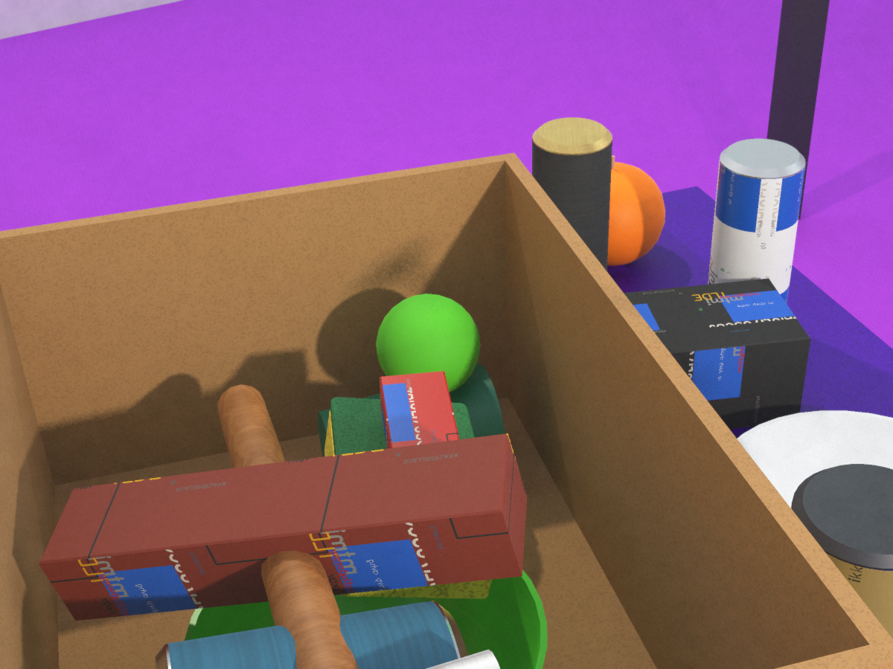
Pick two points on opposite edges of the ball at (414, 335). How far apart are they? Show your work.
Physical size ≈ 5.5 cm
Edges: (379, 326), (479, 352)
Size in pixels = sqrt((479 - 379)^2 + (352 - 326)^2) = 103 px
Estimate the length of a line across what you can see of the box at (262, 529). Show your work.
Physical size ≈ 20.3 cm
Edges: (45, 551), (526, 503)
Size in pixels = sqrt((526 - 45)^2 + (551 - 503)^2) = 483 px
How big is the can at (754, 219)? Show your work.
Physical size ≈ 9.0 cm
Edges: (746, 279), (765, 139)
Size in pixels = sqrt((765 - 746)^2 + (279 - 139)^2) = 141 px
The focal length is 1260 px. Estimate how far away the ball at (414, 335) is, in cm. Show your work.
Distance = focal length * physical size / size in pixels = 1260 * 5.5 / 103 = 67.3 cm
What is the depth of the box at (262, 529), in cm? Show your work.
Distance = focal length * physical size / size in pixels = 1260 * 20.3 / 483 = 53.0 cm
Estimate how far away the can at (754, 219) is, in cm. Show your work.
Distance = focal length * physical size / size in pixels = 1260 * 9.0 / 141 = 80.4 cm
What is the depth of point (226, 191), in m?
2.57
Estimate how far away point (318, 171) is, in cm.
263.5
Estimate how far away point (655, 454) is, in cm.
56.5
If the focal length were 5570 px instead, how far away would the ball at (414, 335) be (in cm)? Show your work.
Distance = focal length * physical size / size in pixels = 5570 * 5.5 / 103 = 297.4 cm
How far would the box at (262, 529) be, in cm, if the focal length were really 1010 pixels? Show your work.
Distance = focal length * physical size / size in pixels = 1010 * 20.3 / 483 = 42.4 cm
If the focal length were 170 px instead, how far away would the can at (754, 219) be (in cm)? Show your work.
Distance = focal length * physical size / size in pixels = 170 * 9.0 / 141 = 10.9 cm
